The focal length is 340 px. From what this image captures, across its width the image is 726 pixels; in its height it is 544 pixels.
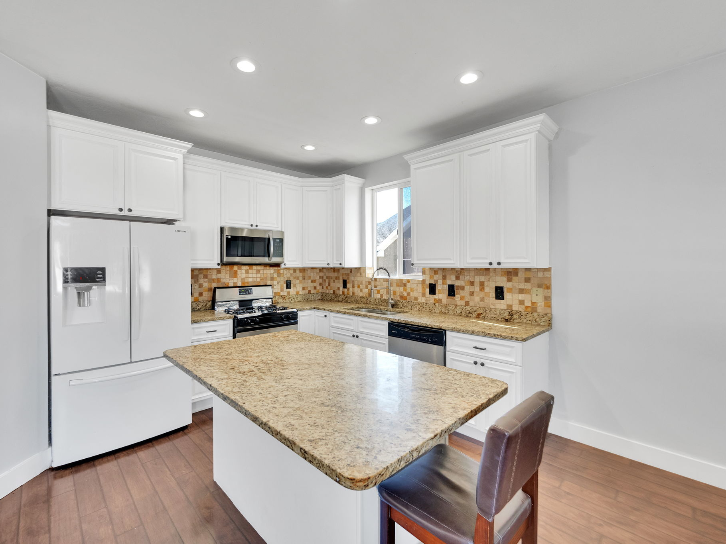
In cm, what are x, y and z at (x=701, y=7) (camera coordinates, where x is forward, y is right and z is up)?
(177, 166, 130)

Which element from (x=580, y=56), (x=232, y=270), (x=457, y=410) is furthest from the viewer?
(x=232, y=270)

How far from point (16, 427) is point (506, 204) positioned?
12.1 feet

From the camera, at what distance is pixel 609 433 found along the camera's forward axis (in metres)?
2.59

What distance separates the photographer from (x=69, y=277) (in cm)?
220

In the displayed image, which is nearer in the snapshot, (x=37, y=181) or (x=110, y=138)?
(x=37, y=181)

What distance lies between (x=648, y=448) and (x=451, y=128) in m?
2.87

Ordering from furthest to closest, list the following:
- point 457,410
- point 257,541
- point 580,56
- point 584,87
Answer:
point 584,87, point 580,56, point 257,541, point 457,410

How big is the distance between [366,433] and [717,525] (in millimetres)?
2200

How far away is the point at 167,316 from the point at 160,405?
709 mm

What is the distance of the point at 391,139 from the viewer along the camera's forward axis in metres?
3.45

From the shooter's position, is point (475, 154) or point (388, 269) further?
point (388, 269)

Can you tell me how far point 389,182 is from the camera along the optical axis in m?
4.03

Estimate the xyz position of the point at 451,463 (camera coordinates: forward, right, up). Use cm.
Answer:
(127, 32, -70)

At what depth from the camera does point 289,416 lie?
1068 millimetres

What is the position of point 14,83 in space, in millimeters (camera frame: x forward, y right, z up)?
(2020, -2146, 1159)

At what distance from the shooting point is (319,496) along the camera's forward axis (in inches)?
49.1

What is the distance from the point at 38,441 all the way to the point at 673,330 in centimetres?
425

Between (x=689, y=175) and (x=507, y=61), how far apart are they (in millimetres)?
1382

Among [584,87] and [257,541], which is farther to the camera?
[584,87]

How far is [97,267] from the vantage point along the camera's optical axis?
231 cm

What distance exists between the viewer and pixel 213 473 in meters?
2.18

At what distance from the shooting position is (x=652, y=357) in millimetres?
2428
